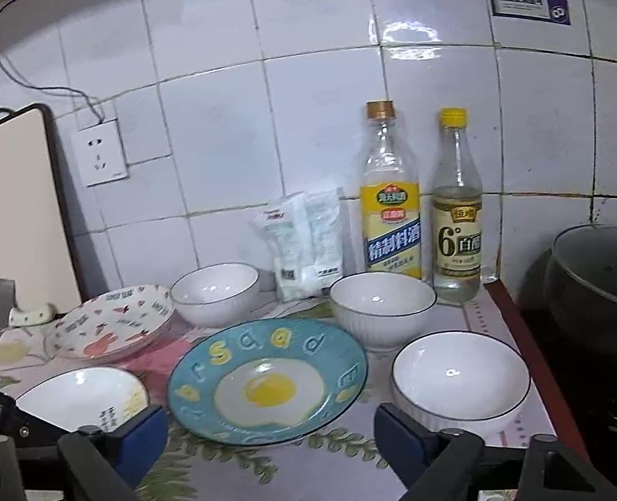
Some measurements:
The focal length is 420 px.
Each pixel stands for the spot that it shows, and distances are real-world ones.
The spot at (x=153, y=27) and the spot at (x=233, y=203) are 29 centimeters apart.
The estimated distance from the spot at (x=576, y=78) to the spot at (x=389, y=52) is 27 centimeters.
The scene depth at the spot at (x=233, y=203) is 60 centimeters.
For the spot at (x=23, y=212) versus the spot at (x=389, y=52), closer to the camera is the spot at (x=389, y=52).
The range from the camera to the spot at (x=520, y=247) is 57 centimeters.
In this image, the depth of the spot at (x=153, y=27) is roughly 51 centimeters.
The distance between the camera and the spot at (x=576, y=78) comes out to 47 centimeters.
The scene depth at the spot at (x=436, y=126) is 53 centimeters.
